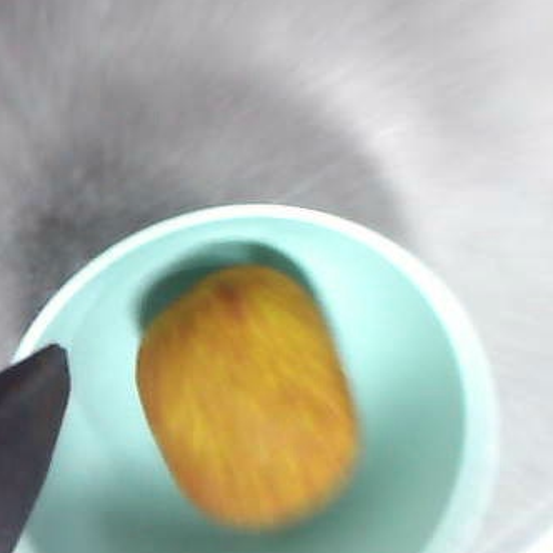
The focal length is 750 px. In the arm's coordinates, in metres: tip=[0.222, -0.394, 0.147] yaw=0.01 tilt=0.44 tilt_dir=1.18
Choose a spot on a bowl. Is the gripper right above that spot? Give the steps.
Bowl: at (465, 362)
Going straight down, the gripper lands at: (296, 296)
Error right in the image ~ 0.047 m
Error up in the image ~ -0.018 m
Image right, in the arm's axes = (cos(yaw), sin(yaw)) = (cos(0.01), sin(0.01)) = (1.000, 0.010)
Image up, in the arm's axes = (-sin(yaw), cos(yaw)) = (-0.010, 1.000)
Move = error right * image right + error up * image up = 0.047 * (1.000, 0.010) + (-0.018) * (-0.010, 1.000) = (0.047, -0.018) m
Target = tip + move = (0.222, -0.394) + (0.047, -0.018) = (0.269, -0.412) m
Length of the move = sqrt(0.047**2 + (-0.018)**2) = 0.050 m
Lined up (within 0.02 m)? 0.050 >= 0.02, so no
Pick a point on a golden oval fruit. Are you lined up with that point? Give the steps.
Golden oval fruit: at (249, 397)
Going straight down, the gripper lands at: (296, 296)
Error right in the image ~ -0.013 m
Error up in the image ~ -0.026 m
Image right, in the arm's axes = (cos(yaw), sin(yaw)) = (cos(0.01), sin(0.01)) = (1.000, 0.010)
Image up, in the arm's axes = (-sin(yaw), cos(yaw)) = (-0.010, 1.000)
Move = error right * image right + error up * image up = -0.013 * (1.000, 0.010) + (-0.026) * (-0.010, 1.000) = (-0.013, -0.026) m
Target = tip + move = (0.222, -0.394) + (-0.013, -0.026) = (0.209, -0.420) m
Length of the move = sqrt((-0.013)**2 + (-0.026)**2) = 0.029 m
Lined up (within 0.02 m)? 0.029 >= 0.02, so no
